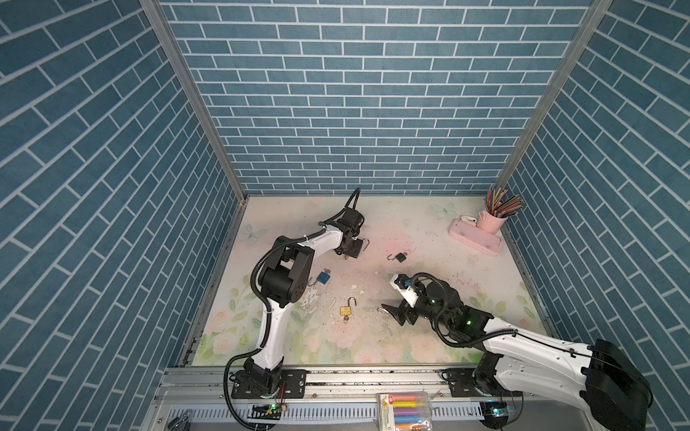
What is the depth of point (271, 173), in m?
1.182
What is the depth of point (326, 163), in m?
1.132
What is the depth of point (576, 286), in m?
0.813
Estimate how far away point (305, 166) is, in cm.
114.7
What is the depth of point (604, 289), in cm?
71.9
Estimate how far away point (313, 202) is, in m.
1.224
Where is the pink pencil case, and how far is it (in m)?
(470, 234), 1.076 m
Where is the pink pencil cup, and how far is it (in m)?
(493, 225), 1.058 m
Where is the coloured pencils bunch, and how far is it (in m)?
(497, 202), 1.060 m
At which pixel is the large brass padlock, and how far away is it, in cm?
(344, 310), 88.6 cm
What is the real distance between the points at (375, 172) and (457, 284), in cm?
57.0
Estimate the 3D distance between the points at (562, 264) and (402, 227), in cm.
55.8
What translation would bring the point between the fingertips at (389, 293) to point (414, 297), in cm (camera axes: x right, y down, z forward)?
5.6, -1.4, -9.3
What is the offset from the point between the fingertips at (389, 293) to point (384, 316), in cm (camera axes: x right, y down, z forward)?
-0.8, 9.8, 7.5
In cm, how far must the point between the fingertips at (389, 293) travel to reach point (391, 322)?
13.1
